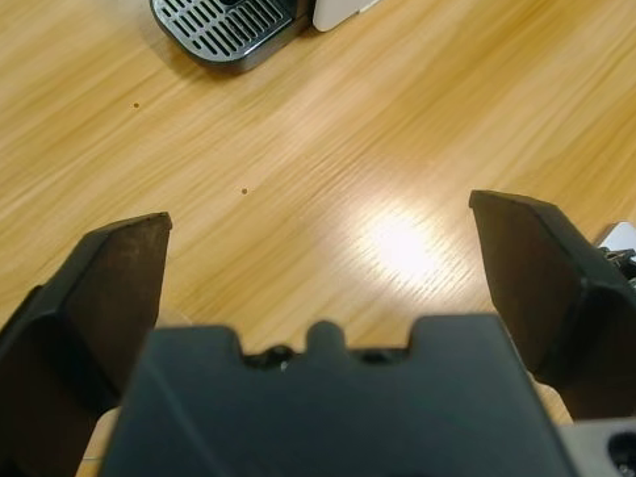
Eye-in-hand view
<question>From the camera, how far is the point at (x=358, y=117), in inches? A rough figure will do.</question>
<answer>That's 12 in.</answer>
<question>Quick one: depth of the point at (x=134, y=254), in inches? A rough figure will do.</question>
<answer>It's 4 in away.</answer>
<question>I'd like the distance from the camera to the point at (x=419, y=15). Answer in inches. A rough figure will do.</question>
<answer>Depth: 13 in.</answer>
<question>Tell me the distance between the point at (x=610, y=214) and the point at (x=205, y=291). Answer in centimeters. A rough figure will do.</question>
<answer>That's roughly 33 cm.</answer>
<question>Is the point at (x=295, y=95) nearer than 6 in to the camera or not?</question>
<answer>no</answer>
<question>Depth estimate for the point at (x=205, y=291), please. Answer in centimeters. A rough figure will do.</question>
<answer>Around 27 cm.</answer>
